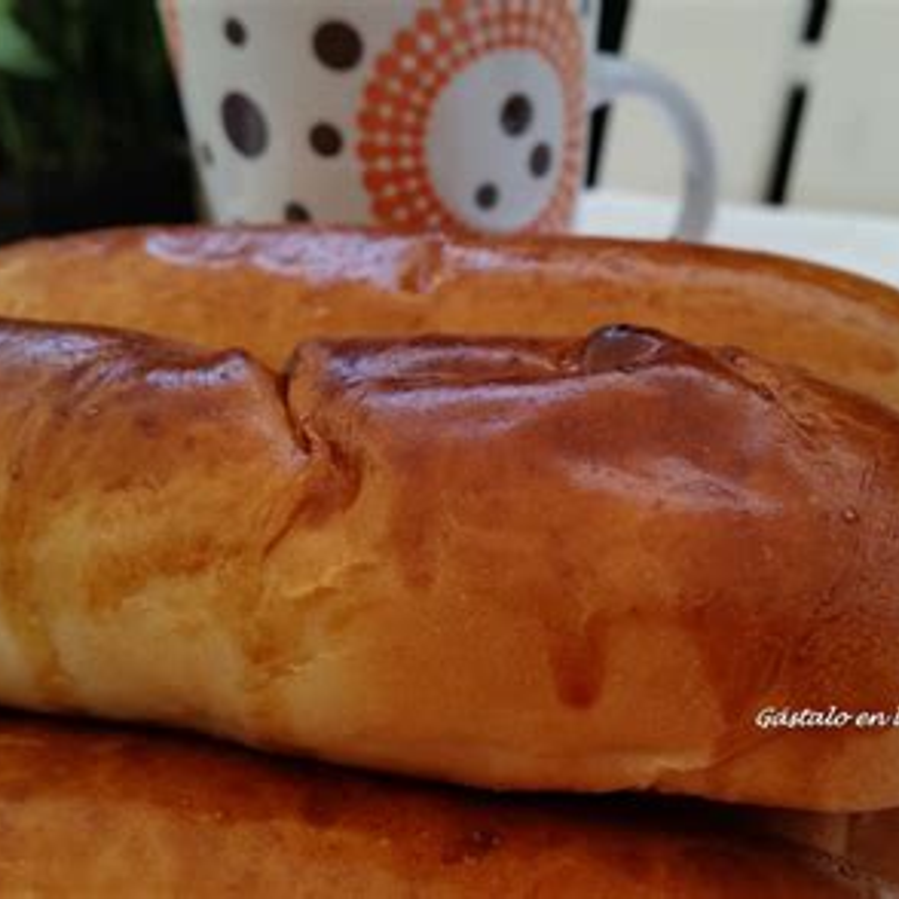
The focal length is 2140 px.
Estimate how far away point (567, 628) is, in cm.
24.7
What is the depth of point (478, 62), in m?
0.354
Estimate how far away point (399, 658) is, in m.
0.250
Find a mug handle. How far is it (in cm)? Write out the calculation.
Location: (680, 120)
Edge pixels: (606, 53), (710, 224)
Apparent size = sqrt((710 - 606)**2 + (224 - 53)**2) = 200 px
Actual size ~ 3.8 cm
Distance from the camera = focal length * actual size / apparent size = 2140 * 3.8 / 200 = 40.7 cm
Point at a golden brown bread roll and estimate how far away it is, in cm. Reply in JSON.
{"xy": [503, 301], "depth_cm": 31.8}
